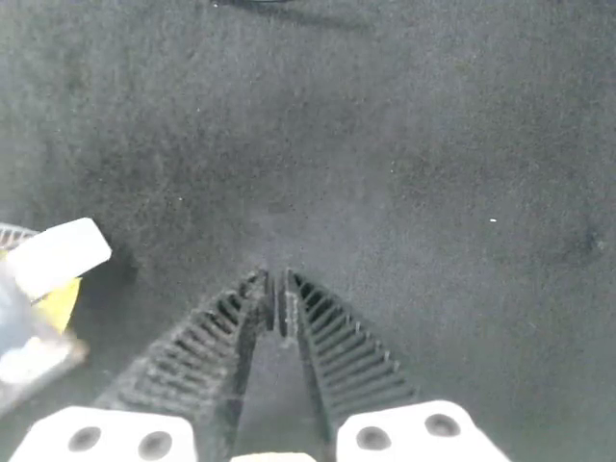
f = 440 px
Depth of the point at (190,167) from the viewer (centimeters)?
19.2 cm
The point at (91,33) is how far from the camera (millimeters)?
182 mm
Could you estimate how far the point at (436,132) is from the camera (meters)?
0.193 m
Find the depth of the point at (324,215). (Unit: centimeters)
19.7 cm
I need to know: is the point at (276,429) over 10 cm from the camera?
Yes
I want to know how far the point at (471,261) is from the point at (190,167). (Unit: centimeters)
13.5 cm
